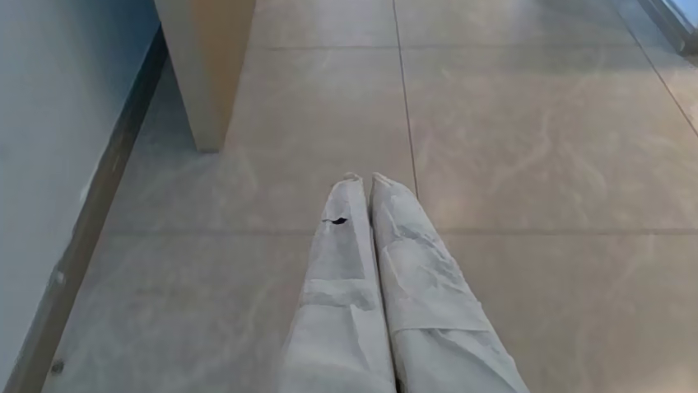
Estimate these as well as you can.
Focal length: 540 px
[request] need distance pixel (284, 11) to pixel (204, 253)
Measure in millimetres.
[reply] 877
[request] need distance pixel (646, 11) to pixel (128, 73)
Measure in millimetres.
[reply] 1383
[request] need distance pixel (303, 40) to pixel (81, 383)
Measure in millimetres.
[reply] 1005
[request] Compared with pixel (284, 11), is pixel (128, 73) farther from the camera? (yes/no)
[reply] no
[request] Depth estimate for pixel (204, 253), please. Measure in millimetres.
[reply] 961
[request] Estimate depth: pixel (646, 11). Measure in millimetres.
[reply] 1553
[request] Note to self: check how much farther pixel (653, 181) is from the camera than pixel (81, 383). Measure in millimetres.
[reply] 311
